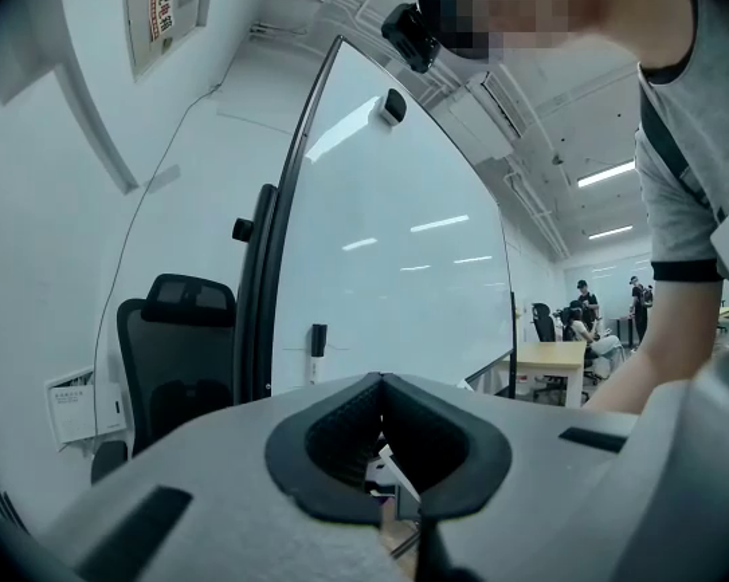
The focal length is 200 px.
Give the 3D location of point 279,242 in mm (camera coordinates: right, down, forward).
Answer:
(-98, -56, 222)

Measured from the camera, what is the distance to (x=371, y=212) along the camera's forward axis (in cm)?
32.8

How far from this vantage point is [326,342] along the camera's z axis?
25.9cm

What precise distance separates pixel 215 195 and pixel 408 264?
1.063 meters

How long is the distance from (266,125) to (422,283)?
1.410m

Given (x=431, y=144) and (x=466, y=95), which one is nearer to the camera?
(x=431, y=144)

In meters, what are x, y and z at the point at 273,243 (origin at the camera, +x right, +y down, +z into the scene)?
(-0.103, -0.052, 0.213)

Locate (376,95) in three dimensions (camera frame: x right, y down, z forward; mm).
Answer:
(24, -481, 370)

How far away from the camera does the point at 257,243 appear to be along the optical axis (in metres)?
0.198

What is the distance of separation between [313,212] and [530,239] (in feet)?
16.577

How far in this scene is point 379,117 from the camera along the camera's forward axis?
1.208 ft

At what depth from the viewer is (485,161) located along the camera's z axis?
2.514m

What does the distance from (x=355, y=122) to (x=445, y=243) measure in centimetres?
35.7

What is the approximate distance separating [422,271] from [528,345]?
1730 millimetres

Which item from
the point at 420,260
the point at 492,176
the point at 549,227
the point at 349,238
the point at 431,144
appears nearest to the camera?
the point at 349,238

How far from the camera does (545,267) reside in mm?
3962

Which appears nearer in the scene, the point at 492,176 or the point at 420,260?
the point at 420,260

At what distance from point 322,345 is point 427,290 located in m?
0.269

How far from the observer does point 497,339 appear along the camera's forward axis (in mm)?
750

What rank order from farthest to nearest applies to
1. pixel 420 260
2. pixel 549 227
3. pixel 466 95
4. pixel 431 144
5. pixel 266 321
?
pixel 549 227
pixel 466 95
pixel 431 144
pixel 420 260
pixel 266 321

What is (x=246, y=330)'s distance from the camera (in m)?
0.188

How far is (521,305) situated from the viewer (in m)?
2.717

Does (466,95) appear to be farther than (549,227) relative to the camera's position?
No
